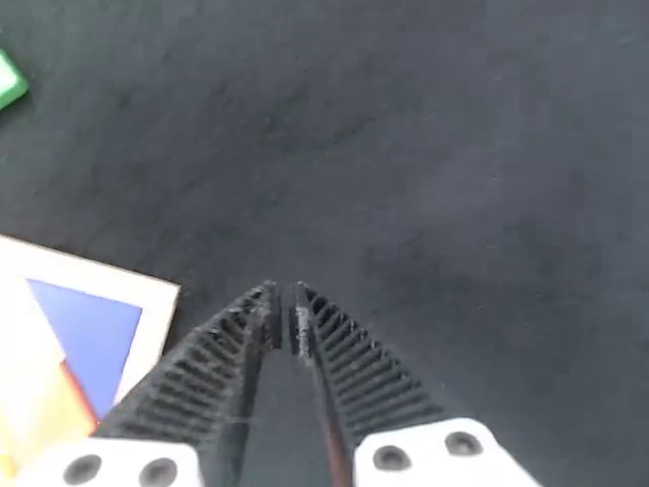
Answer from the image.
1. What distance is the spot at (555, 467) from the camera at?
Around 208 mm
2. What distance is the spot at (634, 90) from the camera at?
Around 233 mm
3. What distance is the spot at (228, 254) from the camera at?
Around 199 mm
